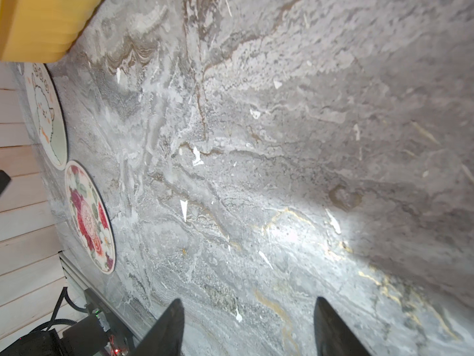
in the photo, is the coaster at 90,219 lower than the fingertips No.
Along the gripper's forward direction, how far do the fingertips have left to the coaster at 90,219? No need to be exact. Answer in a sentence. It's 9 inches.
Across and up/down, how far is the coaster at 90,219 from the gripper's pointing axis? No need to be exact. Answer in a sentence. Shift 10 inches to the left and 5 inches down.
